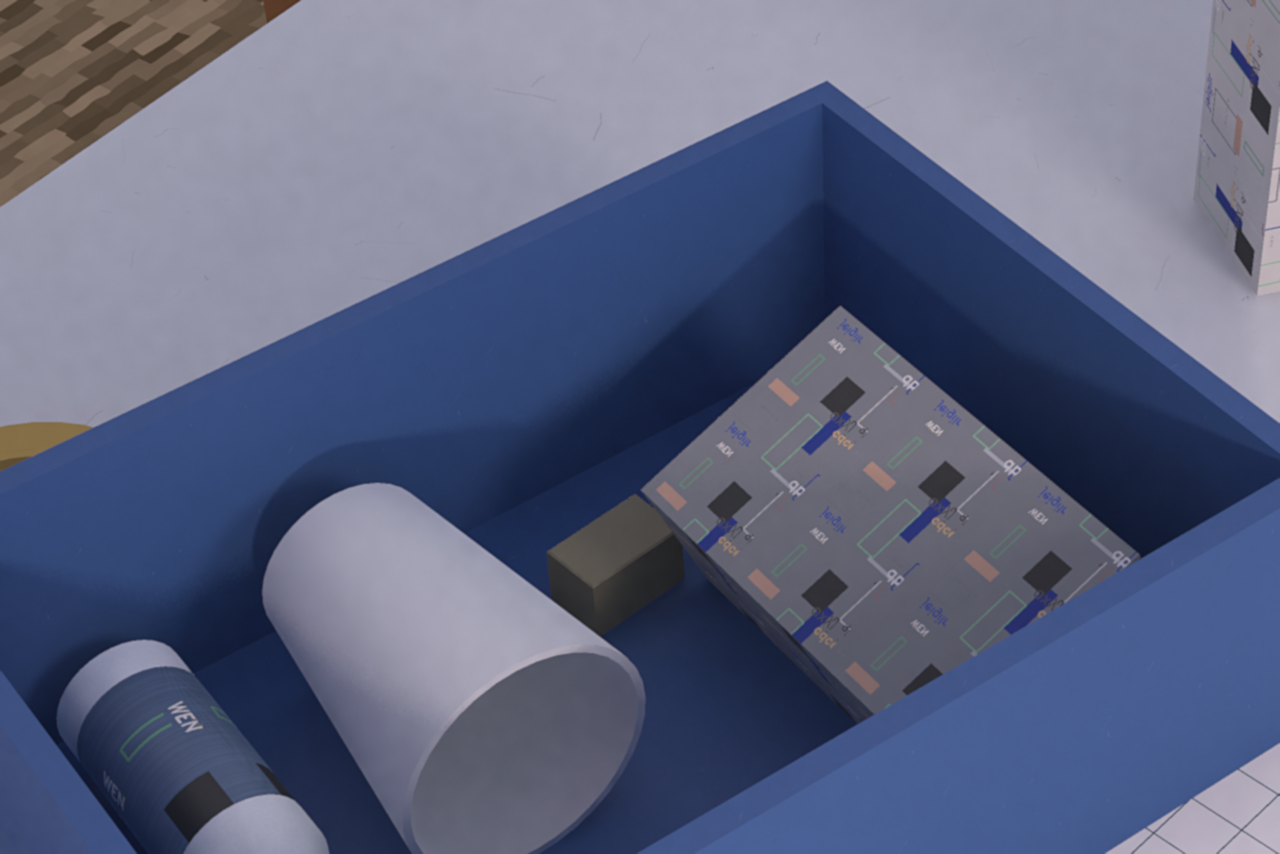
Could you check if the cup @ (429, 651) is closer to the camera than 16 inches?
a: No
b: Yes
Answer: a: No
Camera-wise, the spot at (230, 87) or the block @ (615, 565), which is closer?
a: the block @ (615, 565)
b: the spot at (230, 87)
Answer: a: the block @ (615, 565)
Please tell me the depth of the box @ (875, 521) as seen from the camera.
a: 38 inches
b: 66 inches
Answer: a: 38 inches
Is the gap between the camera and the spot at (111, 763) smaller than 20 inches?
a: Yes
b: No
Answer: b: No
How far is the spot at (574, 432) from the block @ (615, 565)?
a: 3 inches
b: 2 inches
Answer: a: 3 inches
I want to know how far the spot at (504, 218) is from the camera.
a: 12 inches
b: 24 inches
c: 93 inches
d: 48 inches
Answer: d: 48 inches
